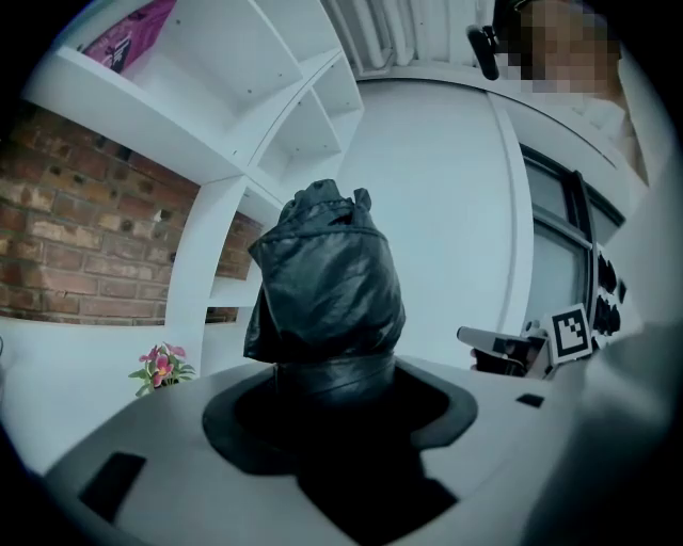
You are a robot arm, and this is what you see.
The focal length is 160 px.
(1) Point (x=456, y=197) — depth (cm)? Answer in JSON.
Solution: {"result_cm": 56.7}
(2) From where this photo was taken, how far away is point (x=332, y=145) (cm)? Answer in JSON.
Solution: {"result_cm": 49.9}
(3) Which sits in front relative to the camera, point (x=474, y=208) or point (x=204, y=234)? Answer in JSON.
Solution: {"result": "point (x=204, y=234)"}
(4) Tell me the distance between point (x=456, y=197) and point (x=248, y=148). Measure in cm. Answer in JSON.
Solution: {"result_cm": 75.1}
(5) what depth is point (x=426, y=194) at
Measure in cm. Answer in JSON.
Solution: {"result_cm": 61.2}
